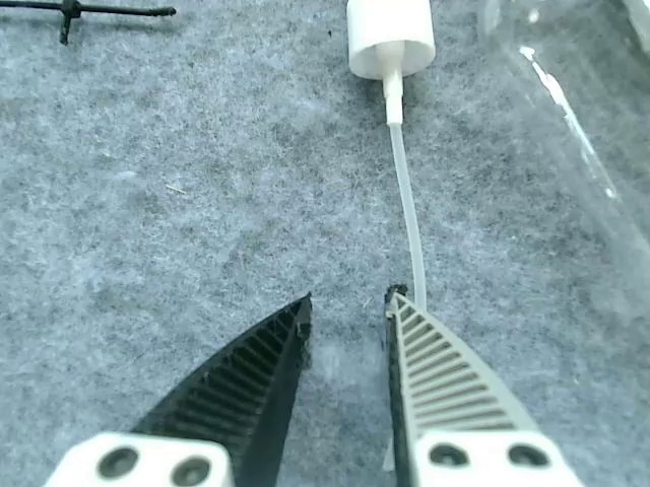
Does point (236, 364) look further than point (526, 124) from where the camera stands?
No

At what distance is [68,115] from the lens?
14.6 cm

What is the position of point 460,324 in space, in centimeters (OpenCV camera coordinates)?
(3.8, 2.3, 12.7)

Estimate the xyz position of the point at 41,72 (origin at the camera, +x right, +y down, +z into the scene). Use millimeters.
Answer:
(-91, -55, 148)

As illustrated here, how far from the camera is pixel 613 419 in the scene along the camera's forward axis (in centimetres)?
12.2

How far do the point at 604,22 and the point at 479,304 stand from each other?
0.277ft

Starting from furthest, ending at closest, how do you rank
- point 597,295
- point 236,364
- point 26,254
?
1. point 26,254
2. point 597,295
3. point 236,364

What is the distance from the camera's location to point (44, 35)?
0.149 m

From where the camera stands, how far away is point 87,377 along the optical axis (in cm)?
14.0

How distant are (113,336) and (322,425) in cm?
6.8

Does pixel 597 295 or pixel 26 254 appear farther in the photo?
pixel 26 254

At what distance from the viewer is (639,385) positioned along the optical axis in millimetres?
121

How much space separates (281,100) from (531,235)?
8.1 cm

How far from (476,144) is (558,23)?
40 millimetres

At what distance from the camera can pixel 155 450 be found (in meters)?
0.073

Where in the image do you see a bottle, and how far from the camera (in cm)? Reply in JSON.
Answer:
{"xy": [579, 133], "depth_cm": 12.5}

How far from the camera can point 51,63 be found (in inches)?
5.83

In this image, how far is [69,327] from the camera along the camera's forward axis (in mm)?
142
